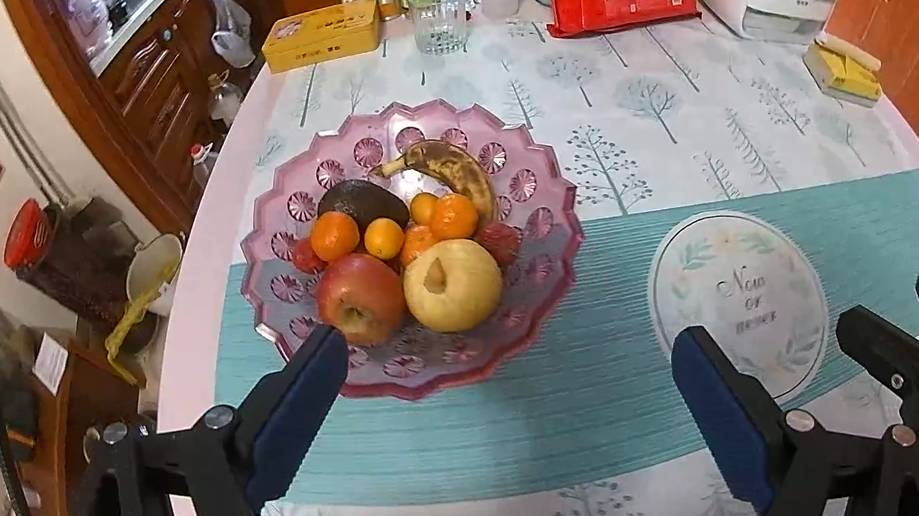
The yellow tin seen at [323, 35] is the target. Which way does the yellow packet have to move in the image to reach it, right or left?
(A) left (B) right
A
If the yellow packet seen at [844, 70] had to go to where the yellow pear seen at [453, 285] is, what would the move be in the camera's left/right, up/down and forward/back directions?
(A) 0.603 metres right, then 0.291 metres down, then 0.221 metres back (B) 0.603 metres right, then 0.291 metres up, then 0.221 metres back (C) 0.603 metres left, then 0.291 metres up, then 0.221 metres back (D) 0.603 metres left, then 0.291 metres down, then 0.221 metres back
D
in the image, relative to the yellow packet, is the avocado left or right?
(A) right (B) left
B
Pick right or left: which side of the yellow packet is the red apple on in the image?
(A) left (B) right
A
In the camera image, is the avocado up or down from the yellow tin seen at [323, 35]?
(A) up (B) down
B
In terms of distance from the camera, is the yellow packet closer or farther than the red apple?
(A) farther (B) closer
A
